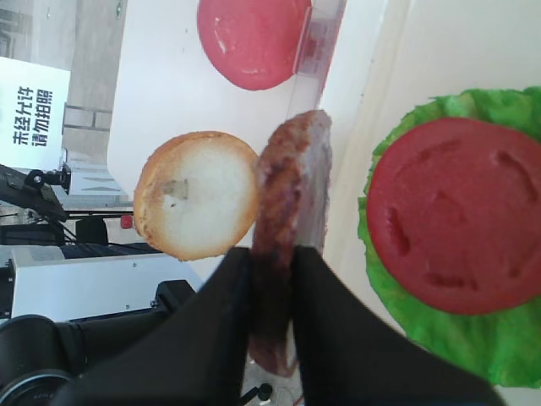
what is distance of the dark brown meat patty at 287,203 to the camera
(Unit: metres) 0.107 metres
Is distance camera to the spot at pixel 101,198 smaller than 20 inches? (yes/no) No
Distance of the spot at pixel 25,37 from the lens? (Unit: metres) 4.266 metres
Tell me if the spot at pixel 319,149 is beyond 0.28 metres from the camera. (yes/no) No
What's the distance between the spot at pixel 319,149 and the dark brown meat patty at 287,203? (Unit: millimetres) 27 millimetres
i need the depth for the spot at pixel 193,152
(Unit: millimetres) 272 millimetres
